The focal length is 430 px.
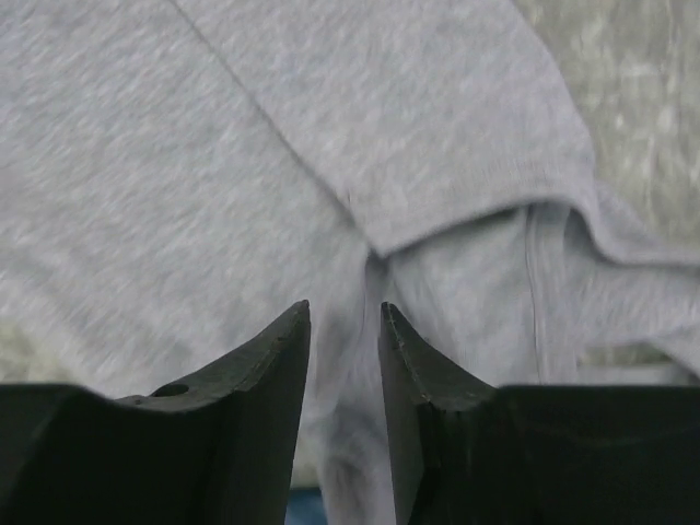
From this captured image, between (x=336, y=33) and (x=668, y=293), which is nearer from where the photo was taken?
(x=336, y=33)

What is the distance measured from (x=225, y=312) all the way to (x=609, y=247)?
0.166m

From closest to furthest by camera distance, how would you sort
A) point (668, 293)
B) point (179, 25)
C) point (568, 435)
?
point (568, 435) → point (179, 25) → point (668, 293)

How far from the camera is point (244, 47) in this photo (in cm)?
16.5

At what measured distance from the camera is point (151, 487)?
42 mm

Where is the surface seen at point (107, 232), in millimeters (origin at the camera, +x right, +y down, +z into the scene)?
(-105, -12, 179)

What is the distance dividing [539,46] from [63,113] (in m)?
0.189

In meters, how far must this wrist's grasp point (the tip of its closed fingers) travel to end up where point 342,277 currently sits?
0.033

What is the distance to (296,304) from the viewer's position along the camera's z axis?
0.142 metres

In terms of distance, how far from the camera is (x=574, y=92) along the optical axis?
171mm

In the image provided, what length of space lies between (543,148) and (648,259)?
0.232 feet

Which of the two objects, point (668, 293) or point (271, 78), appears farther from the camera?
point (668, 293)

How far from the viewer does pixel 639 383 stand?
19.2cm

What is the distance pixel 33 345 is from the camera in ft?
0.622

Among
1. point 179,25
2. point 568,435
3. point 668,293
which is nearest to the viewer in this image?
point 568,435

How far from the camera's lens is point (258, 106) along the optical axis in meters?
0.170

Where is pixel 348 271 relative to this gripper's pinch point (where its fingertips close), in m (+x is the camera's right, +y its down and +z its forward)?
(0.001, -0.014, 0.029)

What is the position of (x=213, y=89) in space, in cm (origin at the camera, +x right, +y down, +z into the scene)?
(-5.7, -6.7, 16.8)

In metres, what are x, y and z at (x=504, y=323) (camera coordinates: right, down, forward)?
(0.061, 0.026, 0.181)

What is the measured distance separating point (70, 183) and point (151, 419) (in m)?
0.172

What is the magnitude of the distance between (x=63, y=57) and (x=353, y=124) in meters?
0.115

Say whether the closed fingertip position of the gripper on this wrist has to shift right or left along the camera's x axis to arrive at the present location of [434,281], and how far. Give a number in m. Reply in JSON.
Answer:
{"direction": "right", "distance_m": 0.036}

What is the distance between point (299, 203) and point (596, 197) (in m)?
0.120

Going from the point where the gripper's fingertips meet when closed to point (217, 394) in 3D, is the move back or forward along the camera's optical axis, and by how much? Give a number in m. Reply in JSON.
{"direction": "back", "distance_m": 0.077}

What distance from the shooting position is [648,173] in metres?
0.178

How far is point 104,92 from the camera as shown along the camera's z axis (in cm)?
16.7
